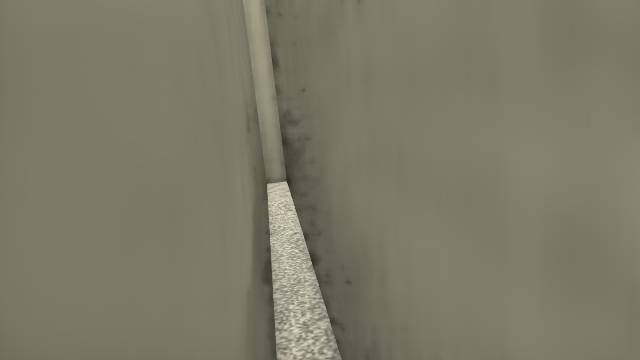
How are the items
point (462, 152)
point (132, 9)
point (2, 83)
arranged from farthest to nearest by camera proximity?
point (462, 152) > point (132, 9) > point (2, 83)

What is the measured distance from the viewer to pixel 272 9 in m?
1.731

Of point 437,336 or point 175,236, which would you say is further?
point 437,336

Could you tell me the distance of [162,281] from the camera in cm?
12.9

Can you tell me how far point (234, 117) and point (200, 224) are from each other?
1.130 feet

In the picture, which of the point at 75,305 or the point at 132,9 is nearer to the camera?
the point at 75,305

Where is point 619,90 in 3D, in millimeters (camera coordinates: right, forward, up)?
(72, 107, 21)

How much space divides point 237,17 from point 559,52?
1117mm

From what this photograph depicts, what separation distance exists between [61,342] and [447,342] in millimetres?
221

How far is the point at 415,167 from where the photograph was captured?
26.4cm

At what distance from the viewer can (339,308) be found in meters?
0.757

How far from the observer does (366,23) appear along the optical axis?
0.334 meters

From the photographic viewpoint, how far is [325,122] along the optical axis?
632mm

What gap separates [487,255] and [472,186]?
0.030 metres

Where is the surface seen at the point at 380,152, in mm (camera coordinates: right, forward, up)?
(47, 342, 21)

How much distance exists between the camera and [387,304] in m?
0.386

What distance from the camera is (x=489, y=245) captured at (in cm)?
18.3

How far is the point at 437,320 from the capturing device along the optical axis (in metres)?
0.260

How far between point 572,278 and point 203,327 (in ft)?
0.444

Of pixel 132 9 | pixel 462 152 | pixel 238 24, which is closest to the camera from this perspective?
pixel 132 9

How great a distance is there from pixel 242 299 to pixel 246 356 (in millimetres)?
43

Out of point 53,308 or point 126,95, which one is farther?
point 126,95

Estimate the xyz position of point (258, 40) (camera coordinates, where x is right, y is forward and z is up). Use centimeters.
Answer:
(-35.0, 253.1, 79.4)
